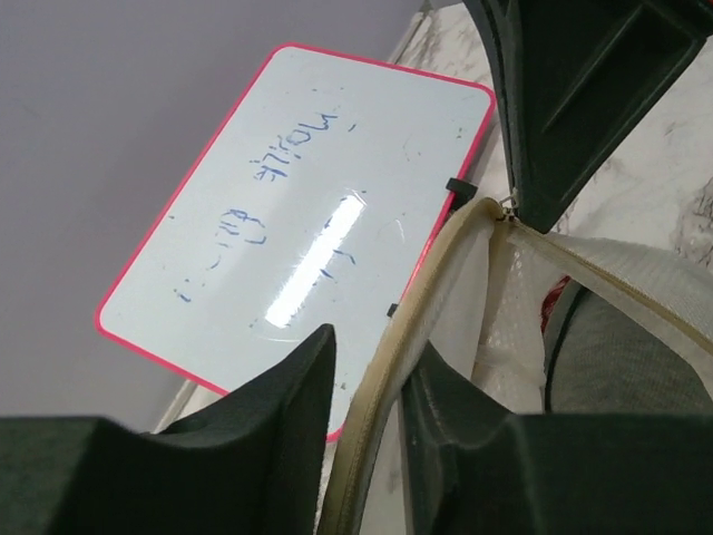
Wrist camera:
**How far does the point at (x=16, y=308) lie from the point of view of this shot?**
~22.0 in

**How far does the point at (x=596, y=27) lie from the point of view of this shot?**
~6.3 in

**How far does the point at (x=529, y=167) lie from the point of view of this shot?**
~6.8 in

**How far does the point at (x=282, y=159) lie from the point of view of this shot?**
~21.8 in

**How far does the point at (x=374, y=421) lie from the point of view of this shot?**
~4.1 in

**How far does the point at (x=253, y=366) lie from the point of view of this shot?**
~18.0 in

